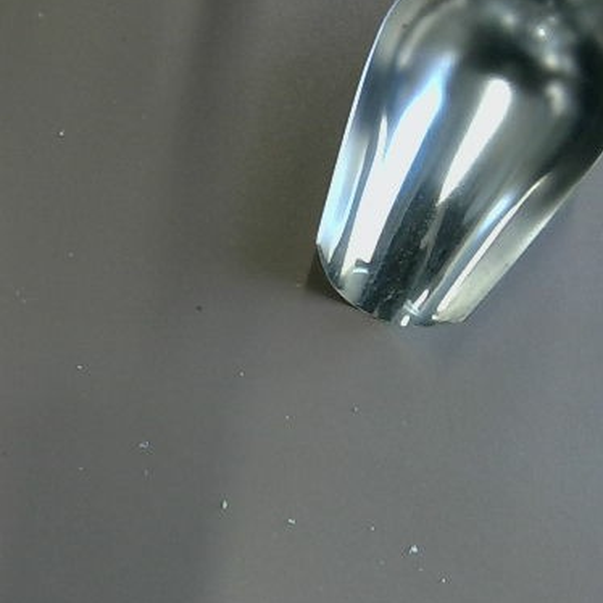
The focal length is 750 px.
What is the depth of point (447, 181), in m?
0.290
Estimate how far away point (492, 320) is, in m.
0.308
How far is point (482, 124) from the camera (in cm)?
28.8
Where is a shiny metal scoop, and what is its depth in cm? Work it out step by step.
Position in the image: (473, 144)
Endpoints: (353, 98), (584, 175)
Span in pixels = √((584 − 353)² + (175 − 98)²) = 243 px
Real span ≈ 9.0 cm
Distance = focal length × real span / span in pixels = 750 × 9.0 / 243 = 27.8 cm
